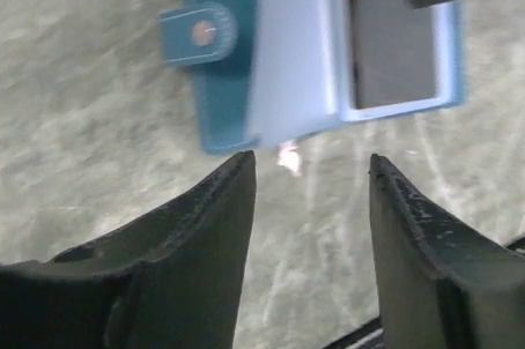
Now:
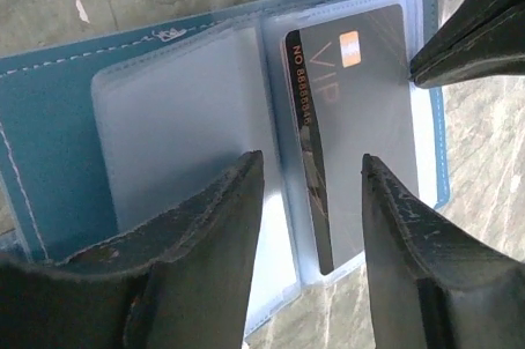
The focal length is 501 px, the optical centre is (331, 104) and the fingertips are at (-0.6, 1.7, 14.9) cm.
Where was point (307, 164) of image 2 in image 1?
[347, 29]
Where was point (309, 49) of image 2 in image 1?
out of view
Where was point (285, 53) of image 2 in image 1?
out of view
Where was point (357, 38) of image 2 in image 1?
out of view
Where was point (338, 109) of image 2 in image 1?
out of view
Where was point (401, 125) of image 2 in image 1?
[422, 26]
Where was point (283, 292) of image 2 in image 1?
[326, 119]
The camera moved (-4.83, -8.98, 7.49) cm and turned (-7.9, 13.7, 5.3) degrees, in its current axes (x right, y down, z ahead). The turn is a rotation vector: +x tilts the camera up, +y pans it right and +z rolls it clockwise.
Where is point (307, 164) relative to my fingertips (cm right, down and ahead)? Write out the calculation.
Match in image 1: (347, 29)
Lens distortion: small
Corrected for the turn = (347, 29) rotated by (7.9, -13.7, -5.3) degrees = (213, -42)
Parallax in y = -42 - 164 = -206 px
Pixels from centre = -42 - 104 = -146 px
Depth = (focal length * move down - pixels from centre * move ahead) / parallax = (501 * (-8.98) - (-146) * 7.49) / (-206) = (-4498.98 - (-1093.54)) / (-206) = -3405.44 / (-206) = 16.5 cm
Right of the camera = (x - centre x) * depth / focal length = (307 - 331) * 16.5 / 501 = -0.8 cm
Down from the camera = (y - centre y) * depth / focal length = (164 - 104) * 16.5 / 501 = 2.0 cm
From the fingertips = (right, down, depth) - fingertips = (-0.8, 2.0, 16.5) - (-0.6, 1.7, 14.9) = (-0.2, 0.3, 1.6) cm
Between the fingers? maybe
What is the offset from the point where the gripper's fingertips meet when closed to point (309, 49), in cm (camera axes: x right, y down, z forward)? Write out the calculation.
Match in image 1: out of view, so can't triangulate
Depth by eye ~ 15.7 cm
Right of the camera = (x - centre x) * depth / focal length = (309 - 331) * 15.7 / 501 = -0.7 cm
Down from the camera = (y - centre y) * depth / focal length = (49 - 104) * 15.7 / 501 = -1.7 cm
From the fingertips = (right, down, depth) - fingertips = (-0.7, -1.7, 15.7) - (-0.6, 1.7, 14.9) = (-0.1, -3.4, 0.8) cm
Between the fingers? no
